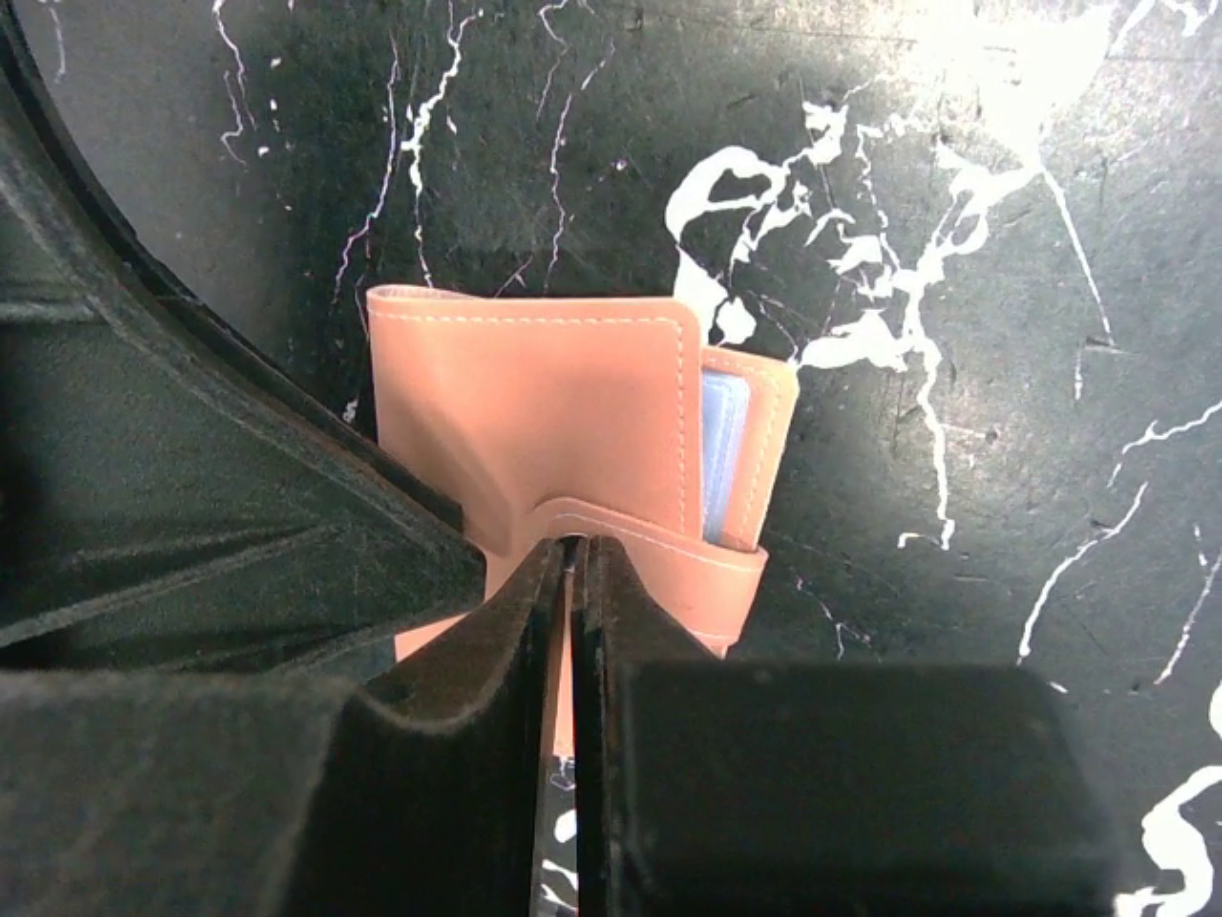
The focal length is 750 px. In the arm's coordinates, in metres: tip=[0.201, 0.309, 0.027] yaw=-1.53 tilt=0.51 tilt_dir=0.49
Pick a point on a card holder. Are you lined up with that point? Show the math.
Card holder: pixel (548, 411)
Spot straight below the gripper: (571, 550)
Error right in the image ~ -0.004 m
Error up in the image ~ 0.028 m
Image right, in the arm's axes = (cos(yaw), sin(yaw)) = (cos(-1.53), sin(-1.53)) = (0.041, -0.999)
Image up, in the arm's axes = (-sin(yaw), cos(yaw)) = (0.999, 0.041)
Move = error right * image right + error up * image up = -0.004 * (0.041, -0.999) + 0.028 * (0.999, 0.041) = (0.028, 0.005) m
Goal = tip + move = (0.201, 0.309) + (0.028, 0.005) = (0.229, 0.314) m
Distance to move = sqrt(0.028**2 + 0.005**2) = 0.028 m
Lined up (within 0.02 m)? 0.028 >= 0.02, so no
